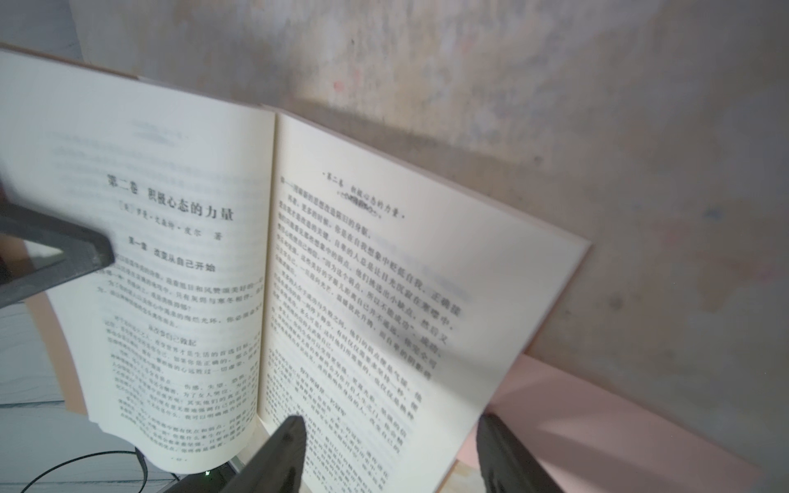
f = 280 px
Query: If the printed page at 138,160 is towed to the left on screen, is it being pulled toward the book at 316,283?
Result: No.
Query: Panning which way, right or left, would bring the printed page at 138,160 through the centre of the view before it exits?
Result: Left.
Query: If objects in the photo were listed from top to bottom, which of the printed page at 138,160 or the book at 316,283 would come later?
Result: The book.
